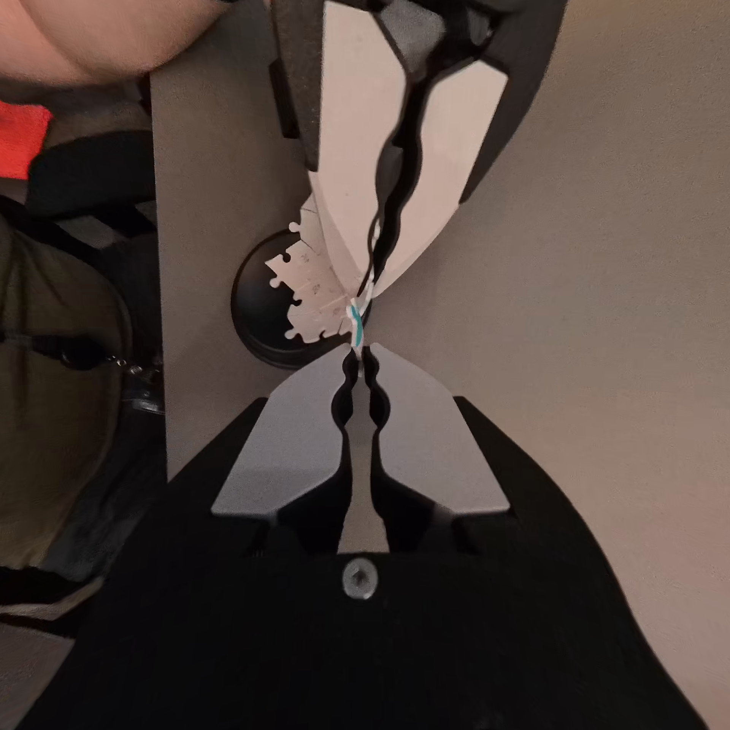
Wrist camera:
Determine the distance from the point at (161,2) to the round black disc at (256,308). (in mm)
200
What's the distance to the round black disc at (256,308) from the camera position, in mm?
183
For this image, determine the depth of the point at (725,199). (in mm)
159
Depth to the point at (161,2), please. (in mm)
190
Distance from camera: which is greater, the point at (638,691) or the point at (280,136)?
point at (280,136)
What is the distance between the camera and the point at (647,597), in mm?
148
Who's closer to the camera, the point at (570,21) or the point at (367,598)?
point at (367,598)
